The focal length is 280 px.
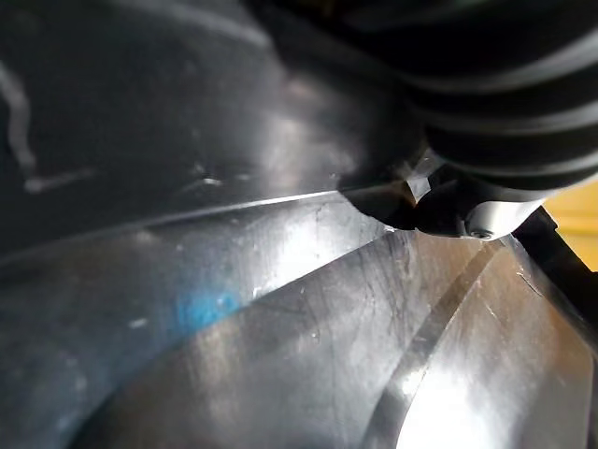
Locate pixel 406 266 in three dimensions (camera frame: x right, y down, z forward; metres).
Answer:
(0.042, 0.014, 0.120)

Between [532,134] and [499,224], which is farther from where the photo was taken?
[499,224]

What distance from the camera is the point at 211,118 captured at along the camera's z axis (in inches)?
2.44

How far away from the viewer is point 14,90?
1.70 inches

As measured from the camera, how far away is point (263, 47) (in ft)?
0.180

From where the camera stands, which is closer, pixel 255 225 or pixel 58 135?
pixel 58 135

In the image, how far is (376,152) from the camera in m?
0.097

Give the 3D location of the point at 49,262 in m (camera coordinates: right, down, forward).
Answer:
(-0.056, 0.007, 0.061)

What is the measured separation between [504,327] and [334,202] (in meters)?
0.117

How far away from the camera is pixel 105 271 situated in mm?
65

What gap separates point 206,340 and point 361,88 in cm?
7.6

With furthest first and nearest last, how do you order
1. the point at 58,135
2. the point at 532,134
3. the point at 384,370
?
the point at 384,370, the point at 532,134, the point at 58,135

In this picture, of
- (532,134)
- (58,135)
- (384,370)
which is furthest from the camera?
(384,370)

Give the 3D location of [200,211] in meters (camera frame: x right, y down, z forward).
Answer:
(-0.031, -0.006, 0.080)

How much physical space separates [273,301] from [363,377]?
40 mm

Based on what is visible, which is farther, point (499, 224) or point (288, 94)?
point (499, 224)

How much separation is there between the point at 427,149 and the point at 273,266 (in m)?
0.074

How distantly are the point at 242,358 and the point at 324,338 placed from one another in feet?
0.090

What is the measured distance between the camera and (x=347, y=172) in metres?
0.100

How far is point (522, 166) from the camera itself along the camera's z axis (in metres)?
0.076

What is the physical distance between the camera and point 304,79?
64mm

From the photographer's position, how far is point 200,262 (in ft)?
0.252

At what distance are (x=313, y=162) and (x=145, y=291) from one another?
0.058 metres
